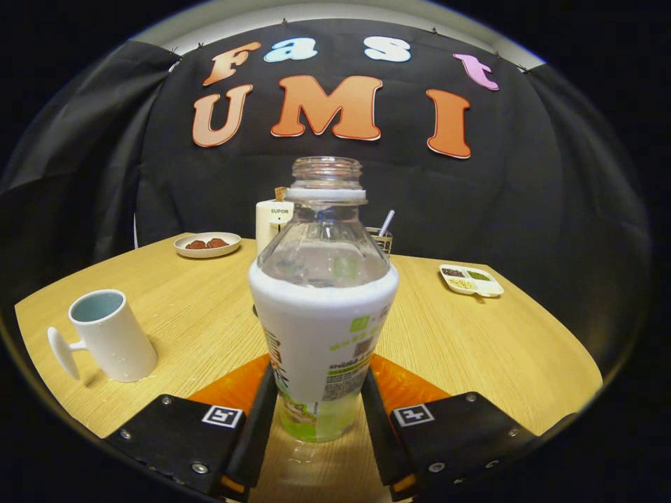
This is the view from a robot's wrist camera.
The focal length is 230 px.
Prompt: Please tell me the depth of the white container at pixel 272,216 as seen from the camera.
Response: ~42.5 cm

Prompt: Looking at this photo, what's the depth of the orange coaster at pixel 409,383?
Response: ~9.5 cm

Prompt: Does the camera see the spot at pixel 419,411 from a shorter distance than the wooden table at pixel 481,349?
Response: yes

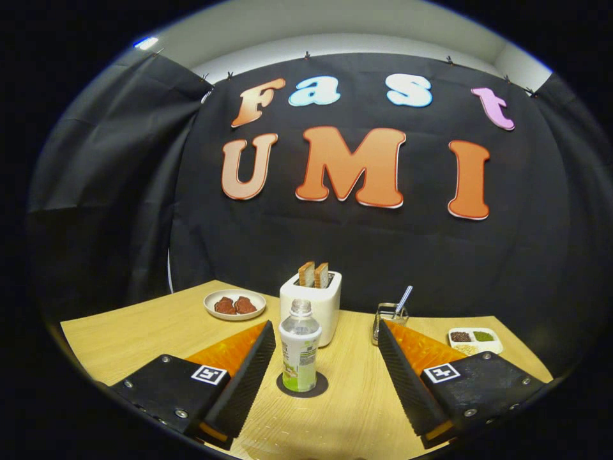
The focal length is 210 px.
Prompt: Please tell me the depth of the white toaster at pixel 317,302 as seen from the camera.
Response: ~38.4 cm

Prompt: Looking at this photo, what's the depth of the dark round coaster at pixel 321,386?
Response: ~23.6 cm

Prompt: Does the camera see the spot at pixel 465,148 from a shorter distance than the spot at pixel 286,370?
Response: no

